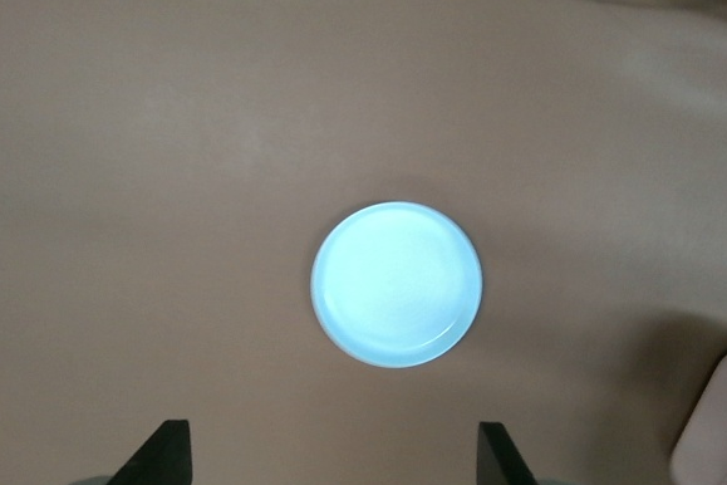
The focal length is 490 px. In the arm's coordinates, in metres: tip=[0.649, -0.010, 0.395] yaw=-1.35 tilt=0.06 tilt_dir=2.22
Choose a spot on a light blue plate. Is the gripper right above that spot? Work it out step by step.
Light blue plate: at (398, 278)
Where the gripper would land: (375, 280)
Error right in the image: about 0.025 m
Error up in the image: about 0.003 m
Image right, in the arm's axes = (cos(yaw), sin(yaw)) = (cos(-1.35), sin(-1.35)) = (0.219, -0.976)
Image up, in the arm's axes = (-sin(yaw), cos(yaw)) = (0.976, 0.219)
Move = error right * image right + error up * image up = 0.025 * (0.219, -0.976) + 0.003 * (0.976, 0.219) = (0.008, -0.024) m
New position = tip + move = (0.649, -0.010) + (0.008, -0.024) = (0.657, -0.034) m
Distance to move = sqrt(0.008^2 + (-0.024)^2) = 0.025 m
Lined up (within 0.02 m)? 0.025 >= 0.02, so no
